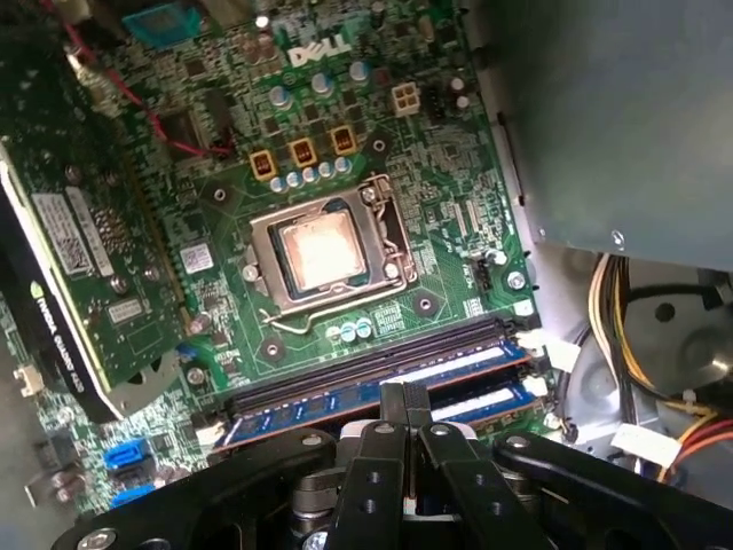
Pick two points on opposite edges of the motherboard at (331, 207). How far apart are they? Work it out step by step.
True span ≈ 17.7 cm
Opposite edges: (44, 260), (501, 176)
Span in the image = √((501 - 44)² + (260 - 176)²) = 465 px
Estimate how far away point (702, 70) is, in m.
0.092
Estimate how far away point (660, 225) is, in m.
0.120
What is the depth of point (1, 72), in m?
0.140
